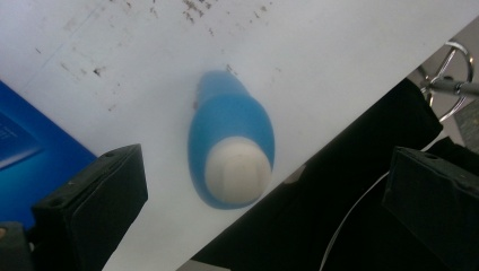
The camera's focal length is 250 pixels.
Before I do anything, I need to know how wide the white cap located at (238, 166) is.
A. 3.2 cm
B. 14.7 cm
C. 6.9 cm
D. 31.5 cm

A.

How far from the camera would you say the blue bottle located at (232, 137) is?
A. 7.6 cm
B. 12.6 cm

B.

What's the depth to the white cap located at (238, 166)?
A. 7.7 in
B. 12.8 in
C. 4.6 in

C.

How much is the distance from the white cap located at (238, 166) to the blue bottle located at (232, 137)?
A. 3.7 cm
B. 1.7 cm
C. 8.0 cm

B.

